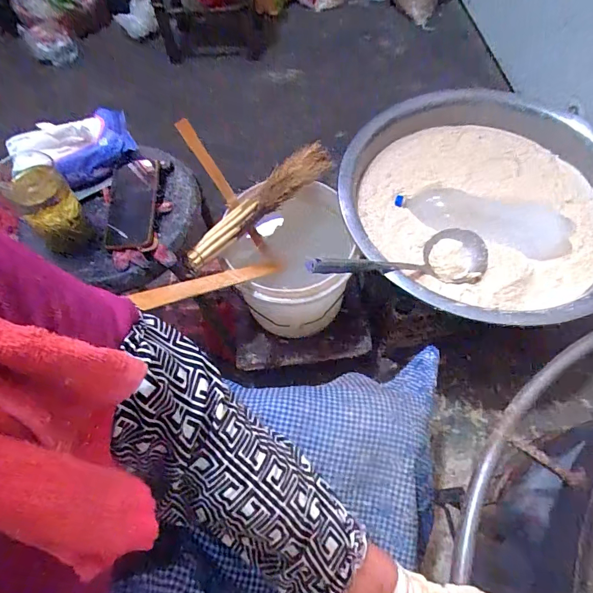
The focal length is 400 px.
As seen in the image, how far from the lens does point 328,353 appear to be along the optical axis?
0.88m

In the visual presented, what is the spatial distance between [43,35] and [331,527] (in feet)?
6.38

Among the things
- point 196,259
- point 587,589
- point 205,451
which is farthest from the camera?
point 196,259

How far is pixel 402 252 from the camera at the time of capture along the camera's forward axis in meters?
0.76

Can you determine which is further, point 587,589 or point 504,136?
point 504,136

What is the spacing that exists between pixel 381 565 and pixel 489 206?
66.3 centimetres

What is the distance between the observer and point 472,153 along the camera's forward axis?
2.783 feet

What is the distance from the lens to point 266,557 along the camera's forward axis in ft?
1.14

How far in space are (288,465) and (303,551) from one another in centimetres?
6.5

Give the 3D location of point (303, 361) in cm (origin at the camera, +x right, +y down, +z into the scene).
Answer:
(1.5, 14.4, 88.7)

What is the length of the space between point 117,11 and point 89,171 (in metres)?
1.50

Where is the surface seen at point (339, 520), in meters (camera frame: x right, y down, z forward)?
(0.037, 0.195, 0.350)

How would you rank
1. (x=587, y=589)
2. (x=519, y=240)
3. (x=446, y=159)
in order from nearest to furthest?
(x=587, y=589), (x=519, y=240), (x=446, y=159)

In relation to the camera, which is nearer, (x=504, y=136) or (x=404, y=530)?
(x=404, y=530)

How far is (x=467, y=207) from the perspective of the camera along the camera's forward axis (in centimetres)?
78.1

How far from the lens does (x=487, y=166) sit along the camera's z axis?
829 millimetres

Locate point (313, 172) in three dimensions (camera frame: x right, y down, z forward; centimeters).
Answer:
(3.2, -24.0, 78.4)

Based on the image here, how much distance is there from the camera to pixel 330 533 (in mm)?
342

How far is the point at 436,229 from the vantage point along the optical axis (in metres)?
0.77

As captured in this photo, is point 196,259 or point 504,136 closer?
point 196,259

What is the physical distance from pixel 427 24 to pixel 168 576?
1919 millimetres

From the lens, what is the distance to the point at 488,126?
0.91m

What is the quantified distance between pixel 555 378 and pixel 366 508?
26.2 cm
